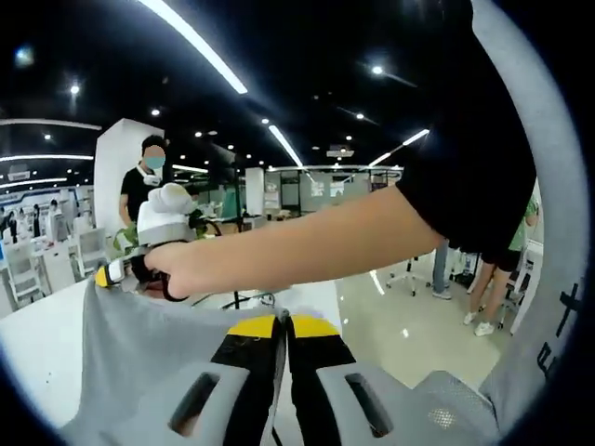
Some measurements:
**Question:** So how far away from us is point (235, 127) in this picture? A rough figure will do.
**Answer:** Around 4.0 m.

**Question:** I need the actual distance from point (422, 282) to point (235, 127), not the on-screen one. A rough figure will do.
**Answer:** It comes to 4.7 m.

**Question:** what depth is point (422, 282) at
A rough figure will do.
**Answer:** 2.2 m or so.

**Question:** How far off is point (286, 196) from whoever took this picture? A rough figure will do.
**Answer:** Around 5.8 m.

